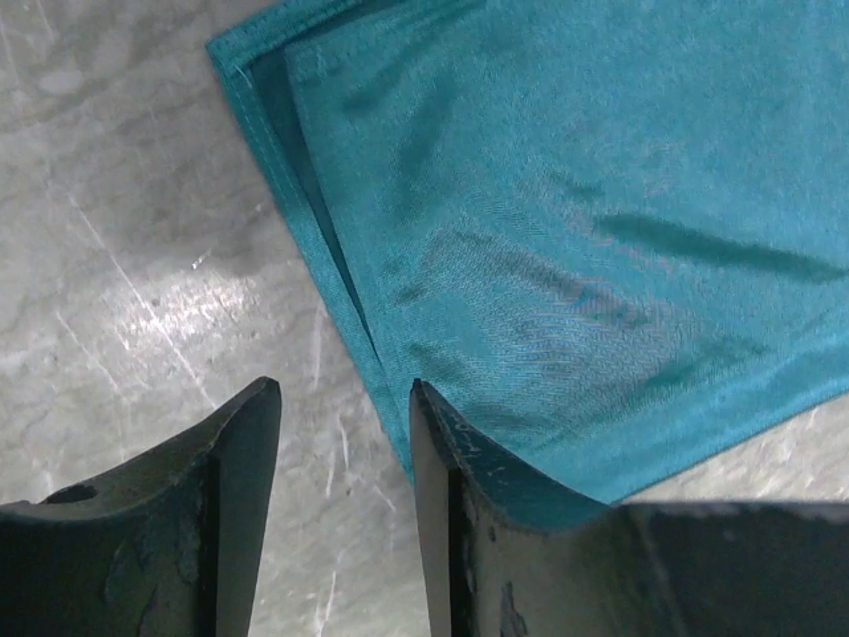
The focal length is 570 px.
Operator: How long is a straight line from the fingertips to the cloth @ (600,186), in inches?
Robot: 4.6 in
